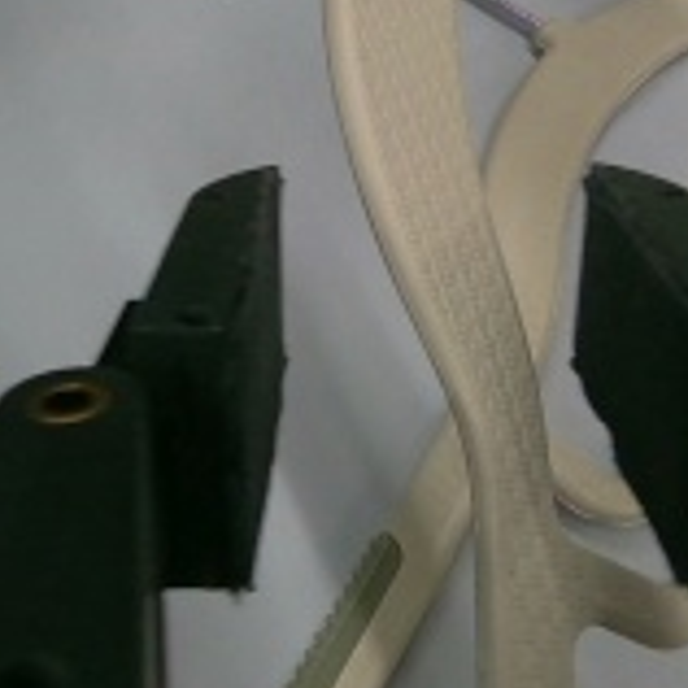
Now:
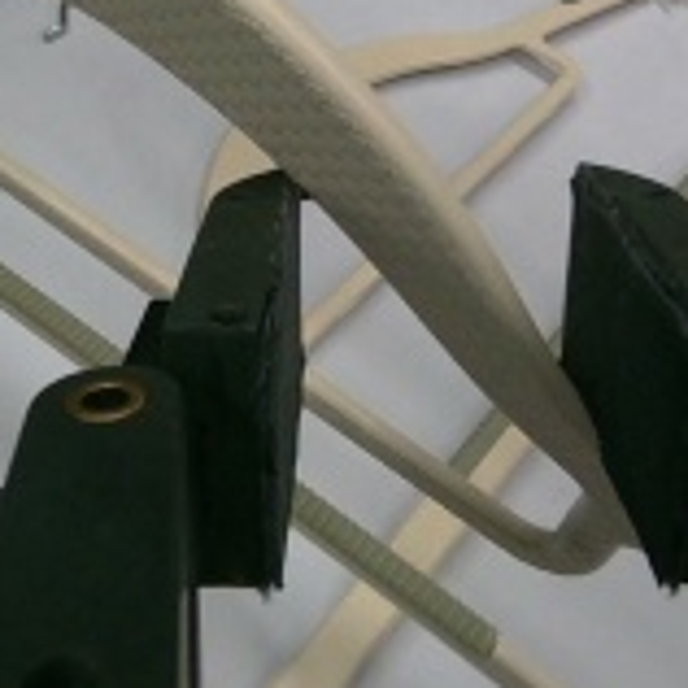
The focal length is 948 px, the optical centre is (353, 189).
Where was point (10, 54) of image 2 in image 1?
[180, 3]
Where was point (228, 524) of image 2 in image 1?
on the gripper
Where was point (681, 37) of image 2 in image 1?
out of view
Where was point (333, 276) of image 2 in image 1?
out of view
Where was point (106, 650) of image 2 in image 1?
on the gripper
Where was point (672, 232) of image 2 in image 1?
on the gripper
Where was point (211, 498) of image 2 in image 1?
on the gripper
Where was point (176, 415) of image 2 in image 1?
on the gripper
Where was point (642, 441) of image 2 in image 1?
on the gripper
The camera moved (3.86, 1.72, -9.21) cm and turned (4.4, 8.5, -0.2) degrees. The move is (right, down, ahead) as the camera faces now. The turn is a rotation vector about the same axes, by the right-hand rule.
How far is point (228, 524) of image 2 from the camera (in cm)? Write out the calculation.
In image 1: it moves with the camera, so can't triangulate
Depth by eye: about 7.7 cm
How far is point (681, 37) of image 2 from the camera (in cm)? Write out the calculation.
In image 1: out of view, so can't triangulate
Depth by eye: about 33.8 cm
